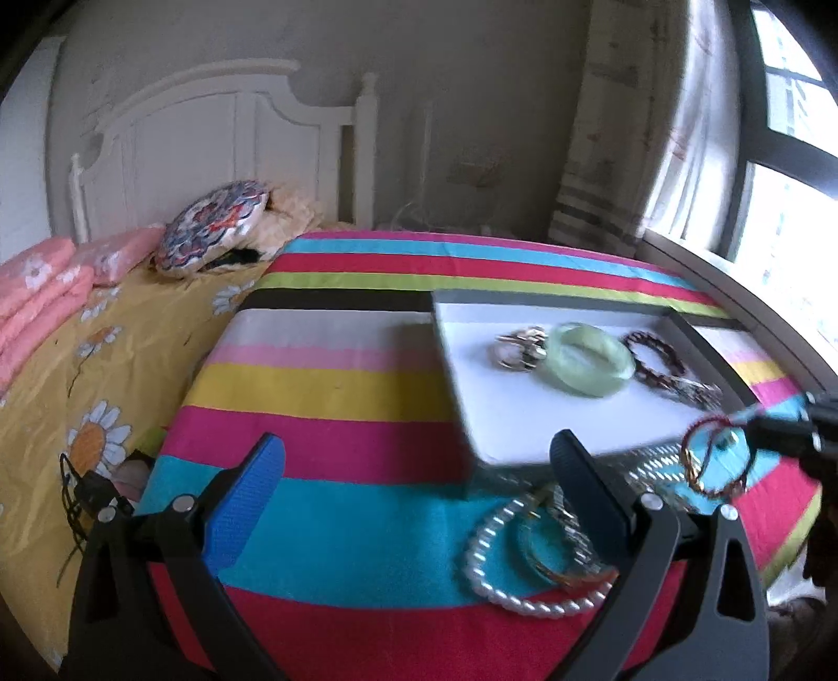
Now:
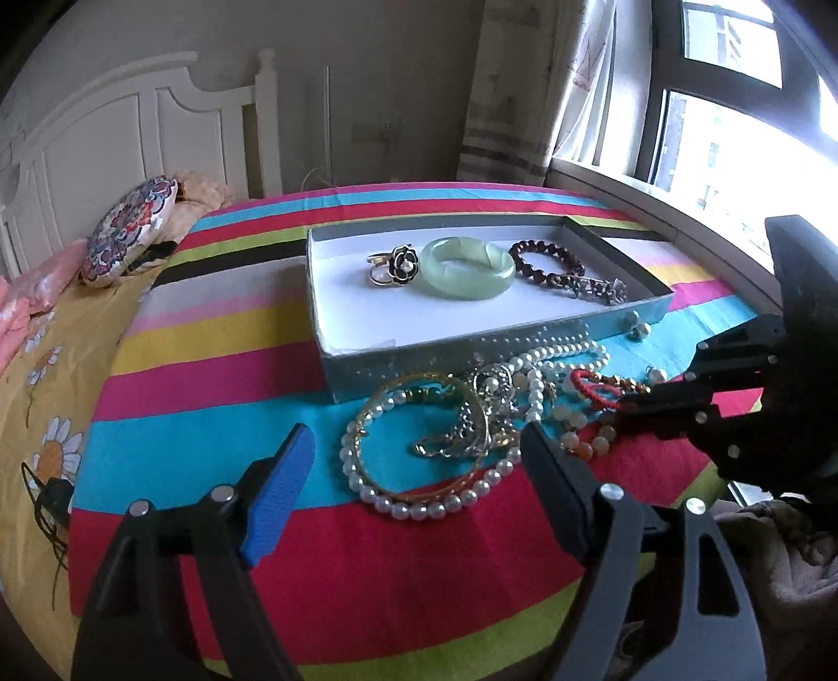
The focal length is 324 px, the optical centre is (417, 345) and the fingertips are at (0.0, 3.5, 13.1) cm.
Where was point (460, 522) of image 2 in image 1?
[573, 626]
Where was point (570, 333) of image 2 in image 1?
[672, 443]
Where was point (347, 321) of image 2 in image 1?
[485, 409]
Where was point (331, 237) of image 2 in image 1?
[457, 301]
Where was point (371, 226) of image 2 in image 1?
[500, 298]
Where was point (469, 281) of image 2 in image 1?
[593, 377]
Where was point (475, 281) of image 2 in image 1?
[598, 378]
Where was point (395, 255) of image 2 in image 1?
[528, 340]
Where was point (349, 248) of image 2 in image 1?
[474, 317]
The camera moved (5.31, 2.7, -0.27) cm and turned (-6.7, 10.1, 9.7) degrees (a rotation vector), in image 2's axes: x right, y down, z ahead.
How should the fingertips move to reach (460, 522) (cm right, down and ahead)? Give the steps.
Same point in image 1: (573, 626)
Lens distortion: too large to triangulate
Depth by eye ≈ 12.0 cm
Right of the camera ≈ 1.8 cm
Down from the camera ≈ 7.4 cm
From the fingertips = (right, down, depth) - fingertips = (1.8, 7.4, 12.0) - (0.0, 3.5, 13.1) = (1.8, 3.9, -1.1) cm
If I closed now, would that point be between the fingertips? no
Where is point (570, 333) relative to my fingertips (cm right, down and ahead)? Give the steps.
Same point in image 1: (672, 443)
Lens distortion: too large to triangulate
Depth by eye ≈ 19.1 cm
Right of the camera ≈ 9.8 cm
Down from the camera ≈ -0.7 cm
From the fingertips = (right, down, depth) - fingertips = (9.8, -0.7, 19.1) - (0.0, 3.5, 13.1) = (9.8, -4.2, 6.0) cm
If I closed now, would that point be between the fingertips? no
